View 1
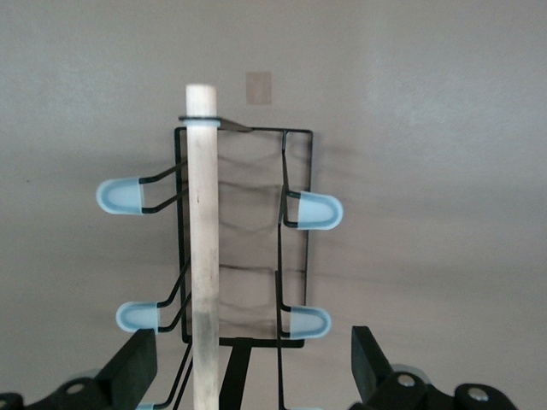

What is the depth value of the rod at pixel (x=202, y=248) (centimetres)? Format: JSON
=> {"answer_cm": 15.7}
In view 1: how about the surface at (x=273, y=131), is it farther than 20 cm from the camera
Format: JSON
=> {"answer": true}
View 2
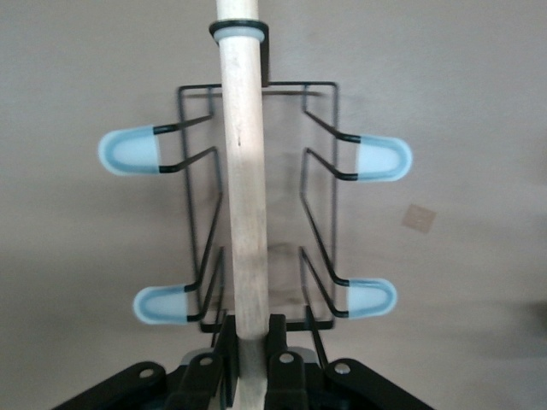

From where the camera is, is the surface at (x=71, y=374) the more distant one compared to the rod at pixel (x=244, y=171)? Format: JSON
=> {"answer": true}
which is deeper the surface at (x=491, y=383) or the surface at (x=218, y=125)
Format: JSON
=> {"answer": "surface at (x=491, y=383)"}
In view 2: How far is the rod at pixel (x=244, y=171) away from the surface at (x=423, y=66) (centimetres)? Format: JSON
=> {"answer_cm": 25.5}
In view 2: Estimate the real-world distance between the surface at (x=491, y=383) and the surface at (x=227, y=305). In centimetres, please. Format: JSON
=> {"answer_cm": 30.5}
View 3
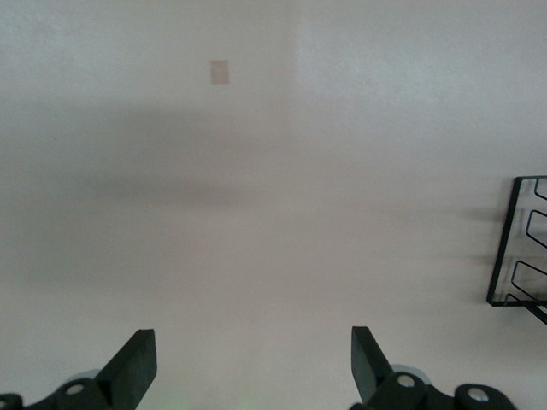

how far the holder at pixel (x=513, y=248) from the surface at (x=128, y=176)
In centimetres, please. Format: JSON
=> {"answer_cm": 61.4}
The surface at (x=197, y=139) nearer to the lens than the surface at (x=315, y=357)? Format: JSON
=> {"answer": true}
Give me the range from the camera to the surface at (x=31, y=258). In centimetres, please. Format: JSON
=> {"answer_cm": 53.2}
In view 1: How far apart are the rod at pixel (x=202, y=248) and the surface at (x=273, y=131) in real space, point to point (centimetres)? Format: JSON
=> {"answer_cm": 18.8}
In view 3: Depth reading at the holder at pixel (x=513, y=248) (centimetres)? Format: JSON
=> {"answer_cm": 53.2}
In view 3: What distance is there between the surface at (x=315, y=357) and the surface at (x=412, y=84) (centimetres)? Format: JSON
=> {"answer_cm": 48.4}
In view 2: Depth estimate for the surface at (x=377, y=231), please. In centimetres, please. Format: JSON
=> {"answer_cm": 32.7}
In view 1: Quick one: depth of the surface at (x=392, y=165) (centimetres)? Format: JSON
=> {"answer_cm": 32.1}
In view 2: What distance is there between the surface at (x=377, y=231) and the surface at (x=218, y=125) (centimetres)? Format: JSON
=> {"answer_cm": 18.3}
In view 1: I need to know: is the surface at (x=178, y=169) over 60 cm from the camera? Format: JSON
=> {"answer": false}
